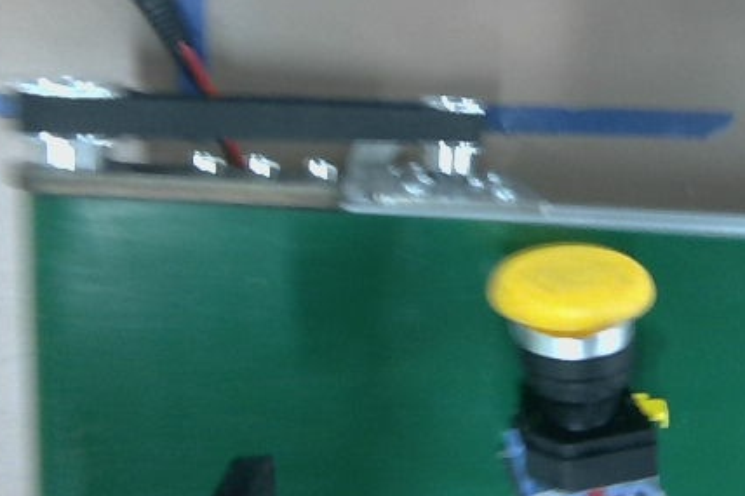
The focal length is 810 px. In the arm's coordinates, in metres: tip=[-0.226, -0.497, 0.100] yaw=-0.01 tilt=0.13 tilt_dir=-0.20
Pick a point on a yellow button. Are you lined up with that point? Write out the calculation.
Yellow button: at (557, 289)
Spot straight below the gripper: (472, 366)
Gap right in the picture ~ 0.022 m
Gap up in the picture ~ 0.022 m
Picture right, in the arm's axes = (cos(yaw), sin(yaw)) = (cos(-0.01), sin(-0.01)) = (1.000, -0.010)
Picture up, in the arm's axes = (-sin(yaw), cos(yaw)) = (0.010, 1.000)
Move = gap right * picture right + gap up * picture up = 0.022 * (1.000, -0.010) + 0.022 * (0.010, 1.000) = (0.022, 0.022) m
Target = tip + move = (-0.226, -0.497) + (0.022, 0.022) = (-0.204, -0.475) m
Distance to move = sqrt(0.022**2 + 0.022**2) = 0.031 m
Lined up (within 0.02 m)? 0.031 >= 0.02, so no
